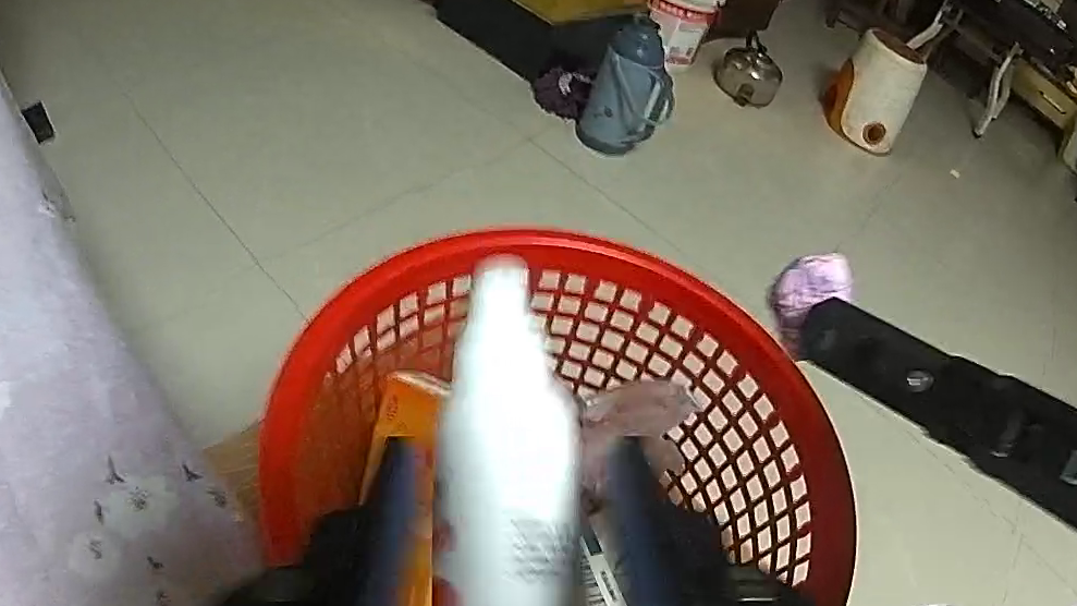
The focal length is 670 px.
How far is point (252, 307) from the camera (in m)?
1.187
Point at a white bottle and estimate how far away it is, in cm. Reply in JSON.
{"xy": [510, 603], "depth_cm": 9.3}
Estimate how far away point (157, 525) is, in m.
0.180
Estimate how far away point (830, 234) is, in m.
1.795
